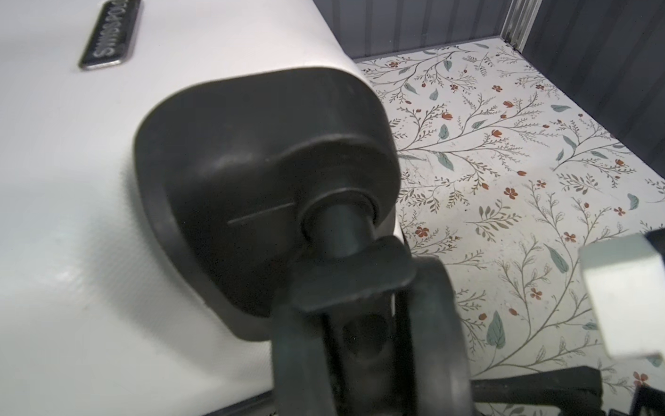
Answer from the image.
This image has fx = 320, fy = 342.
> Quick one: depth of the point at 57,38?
5.3 in.
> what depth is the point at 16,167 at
3.9 in.
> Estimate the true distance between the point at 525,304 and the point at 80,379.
12.5 in.
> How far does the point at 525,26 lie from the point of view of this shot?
23.6 in.
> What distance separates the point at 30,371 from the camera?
3.9 in.
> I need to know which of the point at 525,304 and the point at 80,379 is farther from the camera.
The point at 525,304.
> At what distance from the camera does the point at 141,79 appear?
4.1 in.
